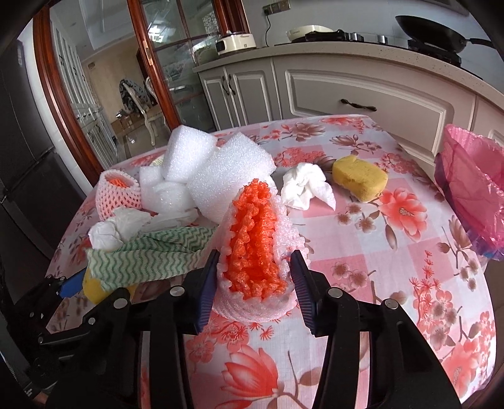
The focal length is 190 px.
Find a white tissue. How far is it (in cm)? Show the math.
Location: (304, 186)
Endpoints: (308, 163), (308, 209)
Apparent size = 209 − 163 = 46 px
Physical size ≈ 5.3 cm
Distance = focal length × physical size ÷ apparent size = 190 × 5.3 ÷ 46 = 21.9 cm
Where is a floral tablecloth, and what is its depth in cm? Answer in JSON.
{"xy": [394, 283], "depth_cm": 13.8}
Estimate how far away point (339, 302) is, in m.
0.066
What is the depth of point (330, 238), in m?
0.192
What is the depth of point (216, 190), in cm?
18.0
